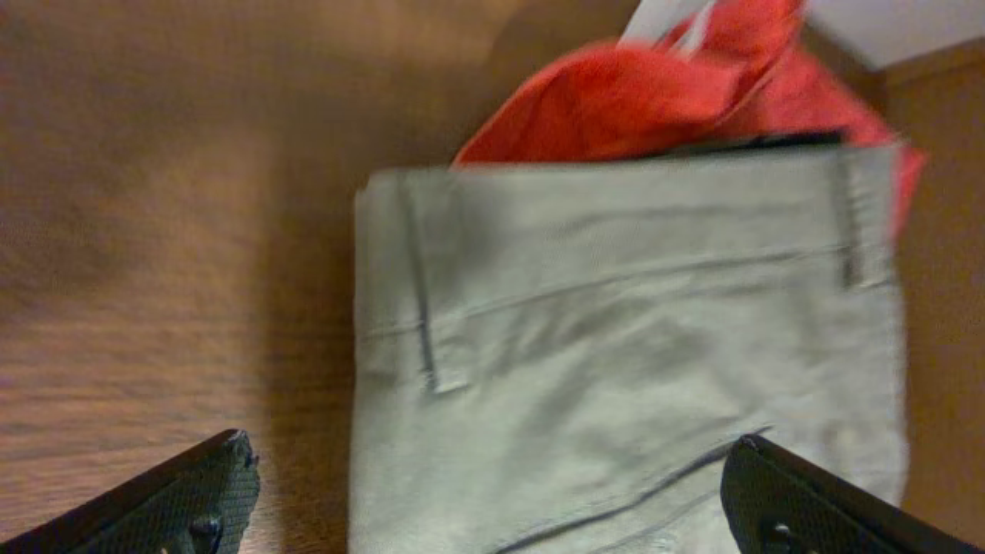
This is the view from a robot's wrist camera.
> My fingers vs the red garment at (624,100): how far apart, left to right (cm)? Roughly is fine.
6 cm right.
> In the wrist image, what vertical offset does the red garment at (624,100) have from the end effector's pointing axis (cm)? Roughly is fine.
5 cm up.
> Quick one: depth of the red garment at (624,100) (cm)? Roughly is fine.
22 cm.
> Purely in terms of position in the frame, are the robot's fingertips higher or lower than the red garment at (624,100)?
Lower.
